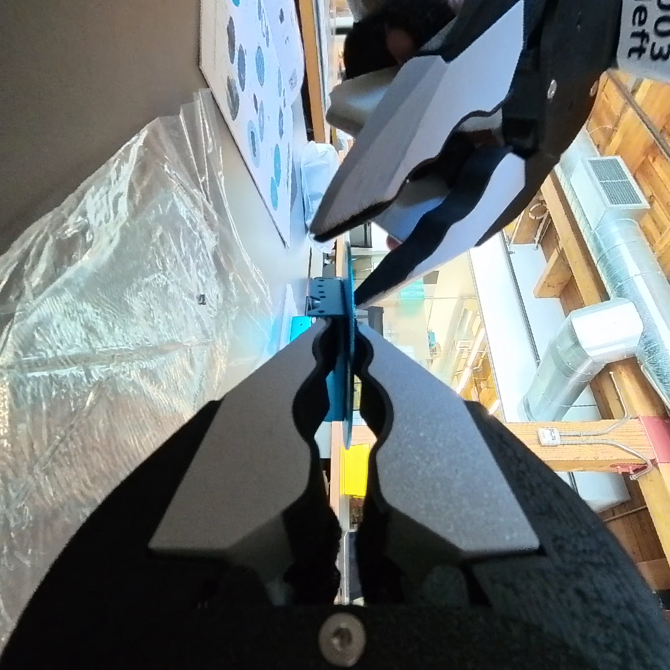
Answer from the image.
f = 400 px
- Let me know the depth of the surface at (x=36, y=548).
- 4.8in.
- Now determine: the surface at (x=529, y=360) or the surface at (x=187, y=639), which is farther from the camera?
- The surface at (x=529, y=360).
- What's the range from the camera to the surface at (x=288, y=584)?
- 7.9in.
